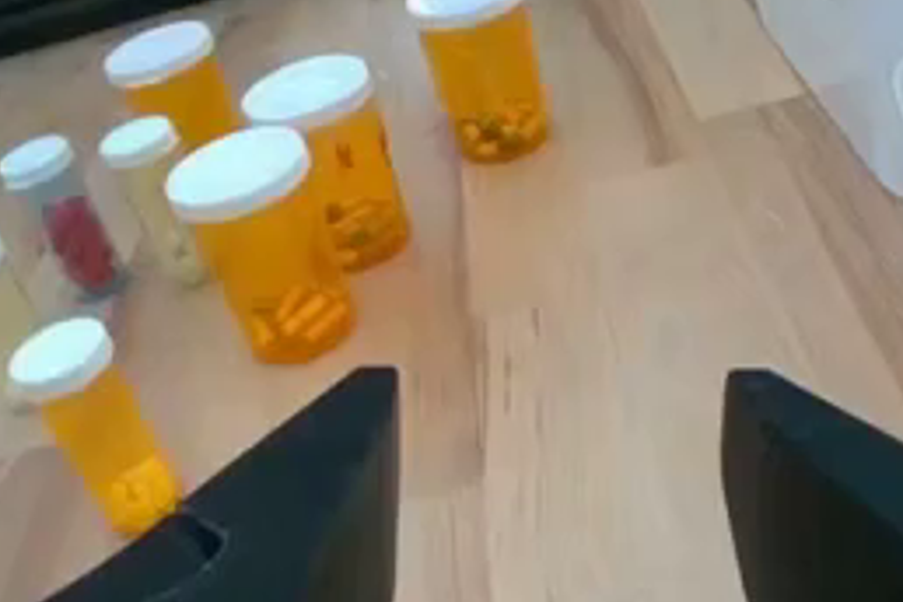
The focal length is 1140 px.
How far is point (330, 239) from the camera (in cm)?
37.2
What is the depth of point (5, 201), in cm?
54.4
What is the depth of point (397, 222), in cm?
40.9
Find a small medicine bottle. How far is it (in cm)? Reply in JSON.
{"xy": [239, 190], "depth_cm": 34.1}
